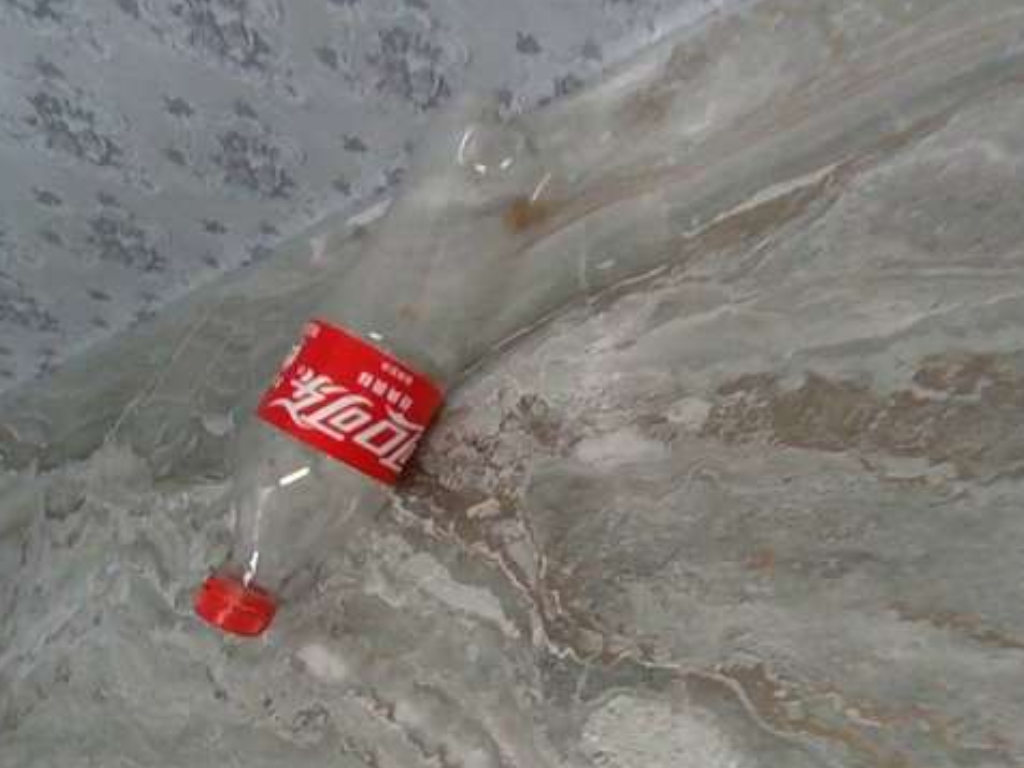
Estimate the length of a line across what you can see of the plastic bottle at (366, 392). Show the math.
Actual span ≈ 25.6 cm
Edges: (221, 626), (526, 137)
Span in the image = sqrt((526 - 221)^2 + (626 - 137)^2) = 576 px
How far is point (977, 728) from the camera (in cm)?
22.4
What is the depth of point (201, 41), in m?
0.40
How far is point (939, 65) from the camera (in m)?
0.30
